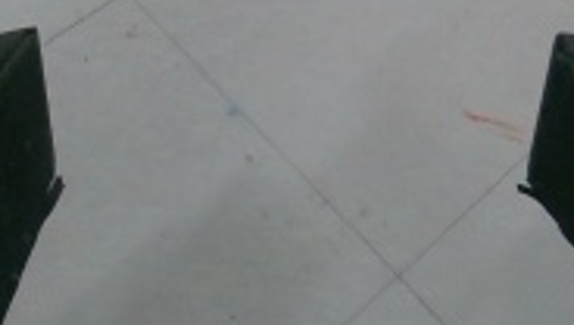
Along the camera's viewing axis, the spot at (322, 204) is 14.4 cm out.
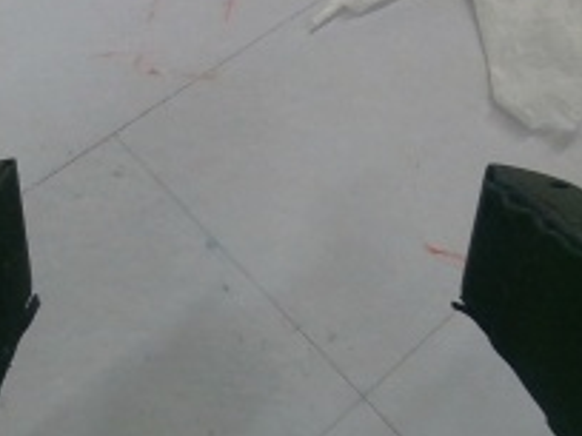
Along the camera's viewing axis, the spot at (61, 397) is 12.8 cm out.
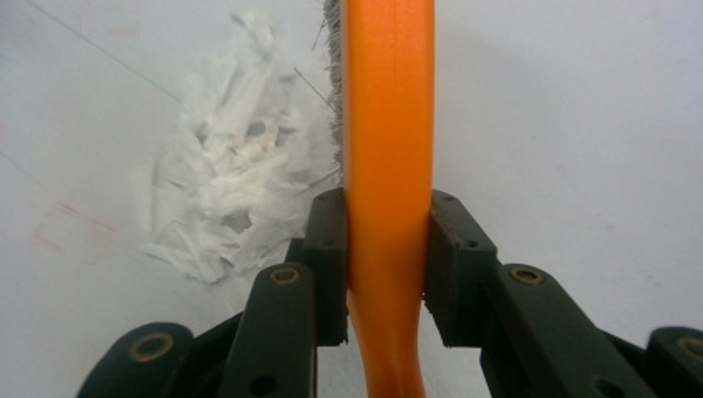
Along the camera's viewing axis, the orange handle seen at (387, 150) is 8.8 cm out.
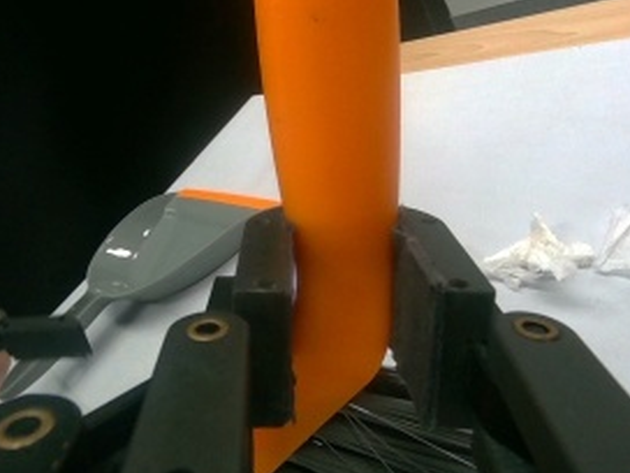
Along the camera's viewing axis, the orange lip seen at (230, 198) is 47.6 cm out.
